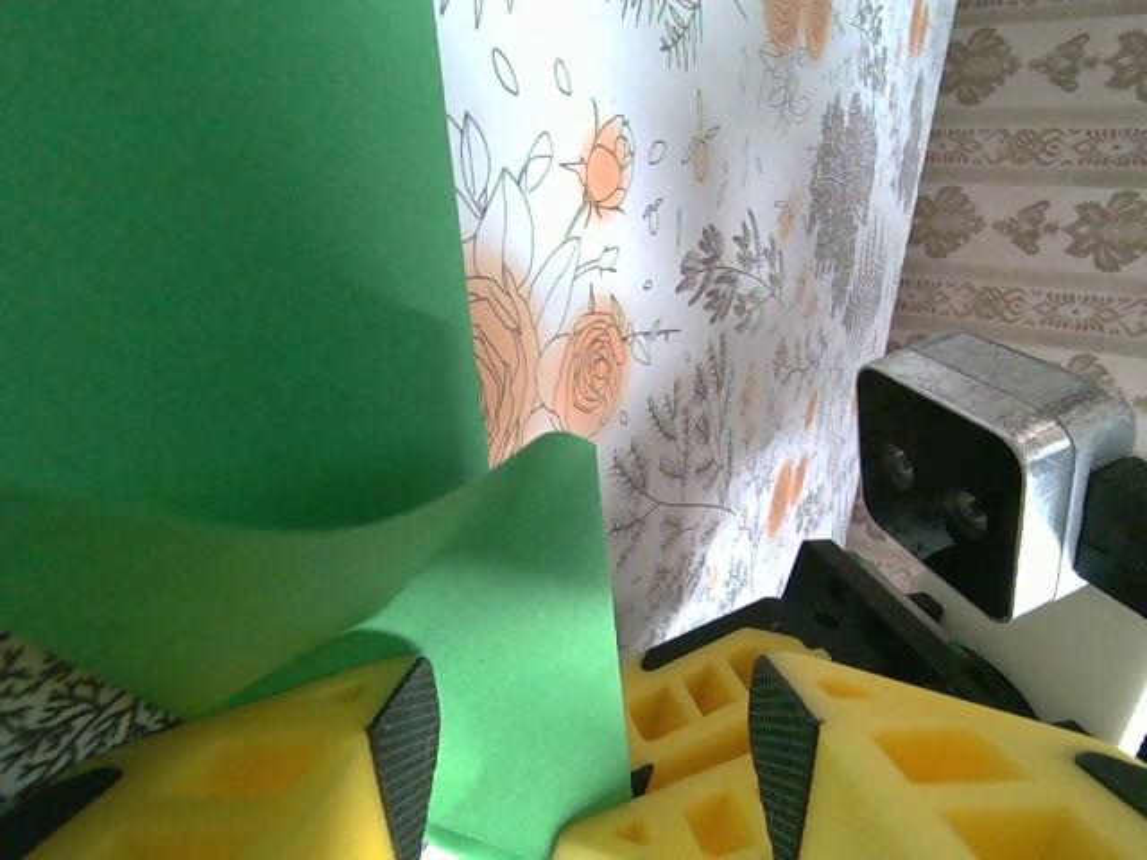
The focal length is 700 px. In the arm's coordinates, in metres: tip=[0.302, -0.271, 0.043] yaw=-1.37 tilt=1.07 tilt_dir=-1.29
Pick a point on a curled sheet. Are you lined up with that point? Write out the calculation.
Curled sheet: pixel (232, 323)
Spot straight below the gripper: (533, 664)
Gap right in the image ≈ -0.026 m
Gap up in the image ≈ 0.053 m
Image right, in the arm's axes = (cos(yaw), sin(yaw)) = (cos(-1.37), sin(-1.37)) = (0.199, -0.980)
Image up, in the arm's axes = (-sin(yaw), cos(yaw)) = (0.980, 0.199)
Move = gap right · image right + gap up · image up = -0.026 · (0.199, -0.980) + 0.053 · (0.980, 0.199) = (0.047, 0.036) m
Target = tip + move = (0.302, -0.271) + (0.047, 0.036) = (0.349, -0.235) m
Distance to move = √(0.047² + 0.036²) = 0.059 m
Lined up (within 0.02 m)? 0.059 ≥ 0.02, so no
